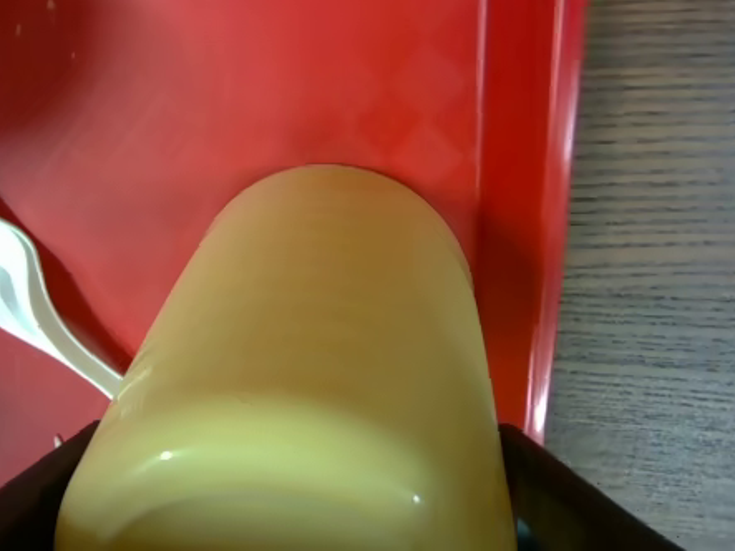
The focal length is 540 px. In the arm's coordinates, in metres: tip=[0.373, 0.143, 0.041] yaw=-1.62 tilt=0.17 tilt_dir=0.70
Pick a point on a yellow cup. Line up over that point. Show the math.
Yellow cup: pixel (306, 352)
Going straight down, the gripper lands at: (323, 327)
Offset right in the picture: about 0.003 m
Offset up in the picture: about 0.028 m (measured in the arm's xy plane; from this camera angle, the point appears below the landing spot)
Picture right, in the arm's axes = (cos(yaw), sin(yaw)) = (cos(-1.62), sin(-1.62)) = (-0.049, -0.999)
Picture up, in the arm's axes = (-sin(yaw), cos(yaw)) = (0.999, -0.049)
Move = offset right * picture right + offset up * picture up = 0.003 * (-0.049, -0.999) + 0.028 * (0.999, -0.049) = (0.028, -0.004) m
Target = tip + move = (0.373, 0.143) + (0.028, -0.004) = (0.401, 0.139) m
Length of the move = sqrt(0.028^2 + (-0.004)^2) = 0.028 m
Lined up to begin with (within 0.02 m)? 0.028 >= 0.02, so no
